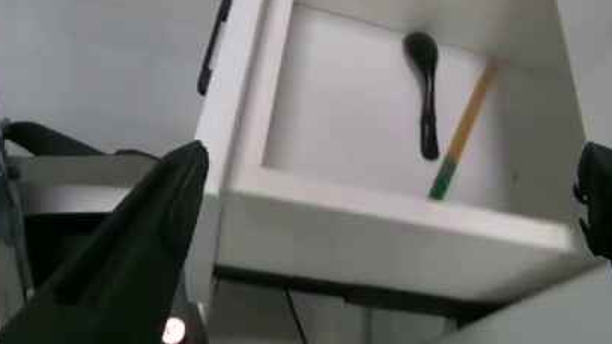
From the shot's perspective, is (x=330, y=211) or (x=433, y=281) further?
(x=433, y=281)

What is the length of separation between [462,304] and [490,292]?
0.114ft

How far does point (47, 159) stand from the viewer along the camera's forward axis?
570 mm

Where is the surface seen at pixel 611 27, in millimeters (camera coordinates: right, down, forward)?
(201, -95, 297)

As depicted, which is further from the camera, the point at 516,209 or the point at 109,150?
the point at 109,150

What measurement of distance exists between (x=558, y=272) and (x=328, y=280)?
17.0 centimetres

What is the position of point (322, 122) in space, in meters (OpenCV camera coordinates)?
(0.017, -0.047, 0.468)

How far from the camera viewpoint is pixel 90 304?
79 mm

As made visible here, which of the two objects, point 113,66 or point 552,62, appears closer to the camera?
point 552,62

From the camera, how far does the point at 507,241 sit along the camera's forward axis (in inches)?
11.30

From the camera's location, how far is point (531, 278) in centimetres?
33.2

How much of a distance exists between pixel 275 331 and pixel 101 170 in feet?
0.861

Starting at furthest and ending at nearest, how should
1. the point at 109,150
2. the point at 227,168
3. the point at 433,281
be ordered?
the point at 109,150 > the point at 433,281 > the point at 227,168

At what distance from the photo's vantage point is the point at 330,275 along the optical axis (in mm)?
373

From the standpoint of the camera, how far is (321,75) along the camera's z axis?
49.4 cm

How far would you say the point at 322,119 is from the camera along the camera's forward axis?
1.542ft

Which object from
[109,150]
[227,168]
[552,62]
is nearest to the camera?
[227,168]

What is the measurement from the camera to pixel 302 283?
0.389m

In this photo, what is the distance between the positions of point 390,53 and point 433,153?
0.128 m

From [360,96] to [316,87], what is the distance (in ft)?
0.145

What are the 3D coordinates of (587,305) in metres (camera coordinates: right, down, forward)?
(0.167, 0.080, 0.271)

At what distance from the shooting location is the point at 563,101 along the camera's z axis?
0.497 meters

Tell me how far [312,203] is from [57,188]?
0.377 meters
